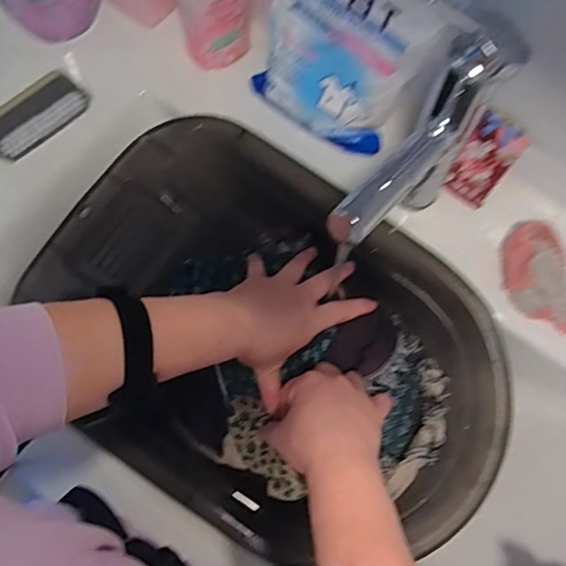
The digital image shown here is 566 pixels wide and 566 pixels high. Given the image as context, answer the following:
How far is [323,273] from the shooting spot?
510 mm

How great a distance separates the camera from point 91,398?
35.2cm

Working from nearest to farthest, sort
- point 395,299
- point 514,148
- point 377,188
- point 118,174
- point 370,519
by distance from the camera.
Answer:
point 370,519, point 377,188, point 514,148, point 118,174, point 395,299

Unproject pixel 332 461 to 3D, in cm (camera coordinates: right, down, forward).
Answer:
(3.4, 12.5, 36.5)

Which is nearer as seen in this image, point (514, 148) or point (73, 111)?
point (514, 148)

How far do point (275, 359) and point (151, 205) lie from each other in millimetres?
213

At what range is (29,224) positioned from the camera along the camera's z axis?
535 millimetres

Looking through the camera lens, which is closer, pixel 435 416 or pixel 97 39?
pixel 435 416

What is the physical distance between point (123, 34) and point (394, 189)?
1.319 feet

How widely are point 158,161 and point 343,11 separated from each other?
22.4 centimetres

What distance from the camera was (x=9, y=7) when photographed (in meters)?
0.555

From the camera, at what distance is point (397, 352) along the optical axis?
0.509 m

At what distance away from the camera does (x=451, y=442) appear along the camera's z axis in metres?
0.537

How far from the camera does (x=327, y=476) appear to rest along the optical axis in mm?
358

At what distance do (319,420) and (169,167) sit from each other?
30.8cm

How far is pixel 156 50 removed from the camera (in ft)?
2.017

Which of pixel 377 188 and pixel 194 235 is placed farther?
pixel 194 235

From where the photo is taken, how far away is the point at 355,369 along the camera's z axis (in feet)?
1.597

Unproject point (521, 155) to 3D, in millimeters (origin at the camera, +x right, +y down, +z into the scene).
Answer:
(226, -120, 517)

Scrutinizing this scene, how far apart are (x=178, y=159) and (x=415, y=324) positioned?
1.029 ft

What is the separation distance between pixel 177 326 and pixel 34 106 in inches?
12.29

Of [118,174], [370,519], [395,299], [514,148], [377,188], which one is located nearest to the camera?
[370,519]

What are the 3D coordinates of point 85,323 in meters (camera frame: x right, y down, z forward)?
(-0.131, 0.027, 0.352)
